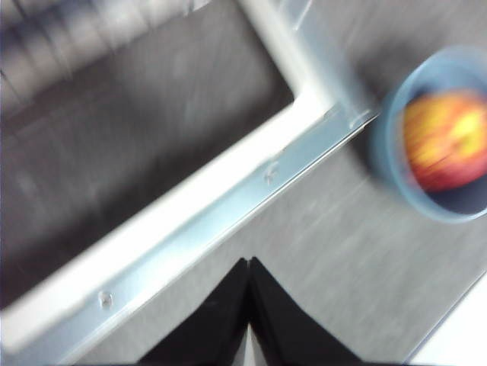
Aiming the tool tip at the apple located at (445, 140) without moving forward requires 13.5 centimetres to the right and 1.4 centimetres up.
With respect to the fingers, the bowl located at (392, 163) is located on the right.
